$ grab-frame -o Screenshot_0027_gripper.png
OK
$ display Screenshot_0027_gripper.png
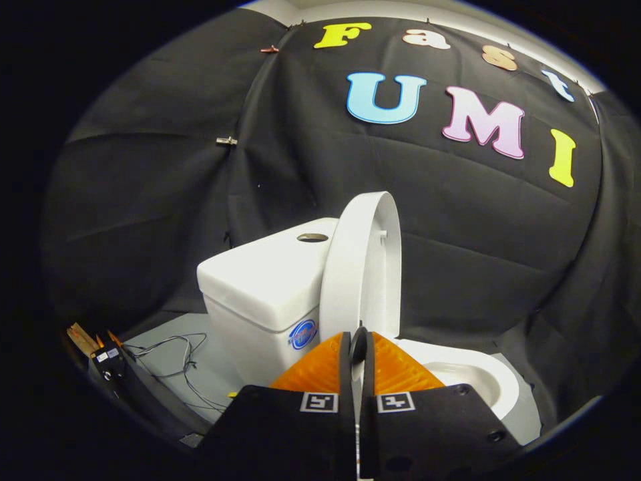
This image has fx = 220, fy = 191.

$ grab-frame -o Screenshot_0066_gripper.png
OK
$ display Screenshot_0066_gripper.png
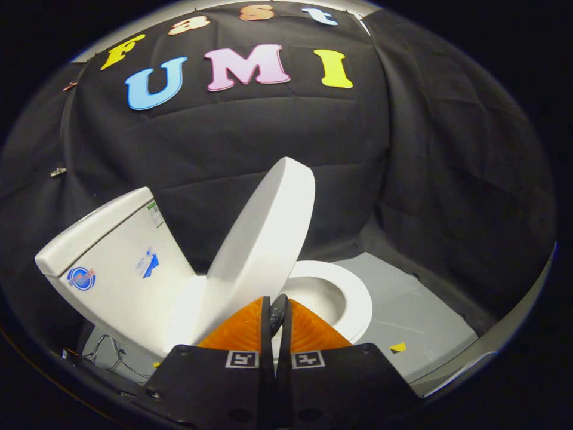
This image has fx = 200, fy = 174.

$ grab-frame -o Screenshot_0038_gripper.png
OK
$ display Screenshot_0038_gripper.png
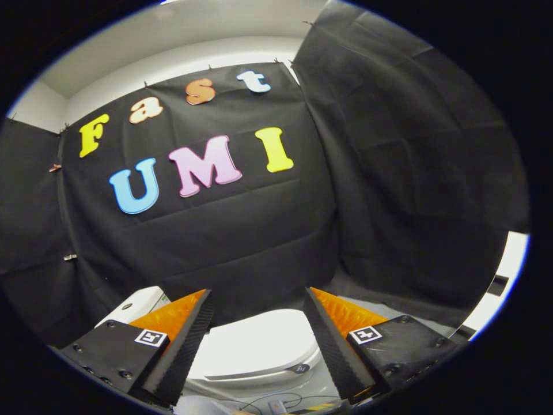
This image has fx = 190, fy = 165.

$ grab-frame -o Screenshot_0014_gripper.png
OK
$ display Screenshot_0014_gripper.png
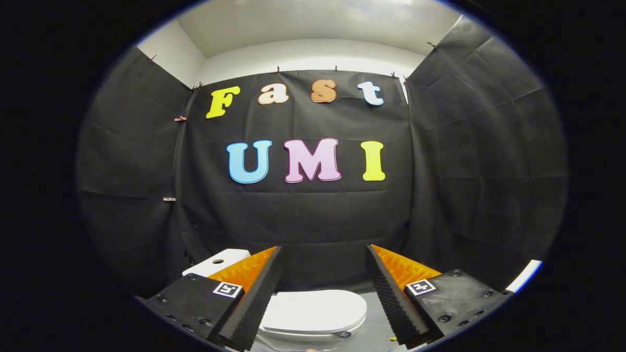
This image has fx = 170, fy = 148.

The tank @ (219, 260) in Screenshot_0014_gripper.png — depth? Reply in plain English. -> Measured from the camera, the tank @ (219, 260) in Screenshot_0014_gripper.png is 19.7 in away.
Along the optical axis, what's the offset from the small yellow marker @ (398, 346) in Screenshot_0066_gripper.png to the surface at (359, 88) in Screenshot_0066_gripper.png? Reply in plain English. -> The difference in camera distance, the surface at (359, 88) in Screenshot_0066_gripper.png minus the small yellow marker @ (398, 346) in Screenshot_0066_gripper.png, is 11.3 in.
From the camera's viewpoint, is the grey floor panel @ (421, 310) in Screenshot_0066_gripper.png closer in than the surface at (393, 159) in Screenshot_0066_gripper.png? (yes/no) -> Yes.
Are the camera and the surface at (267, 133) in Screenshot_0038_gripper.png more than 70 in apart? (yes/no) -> No.
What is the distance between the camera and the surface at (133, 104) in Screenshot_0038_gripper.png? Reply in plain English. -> Along the camera's viewing axis, the surface at (133, 104) in Screenshot_0038_gripper.png is 35.2 in out.
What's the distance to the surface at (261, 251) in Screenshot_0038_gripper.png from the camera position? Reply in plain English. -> The picture puts the surface at (261, 251) in Screenshot_0038_gripper.png at a depth of 38.9 in.
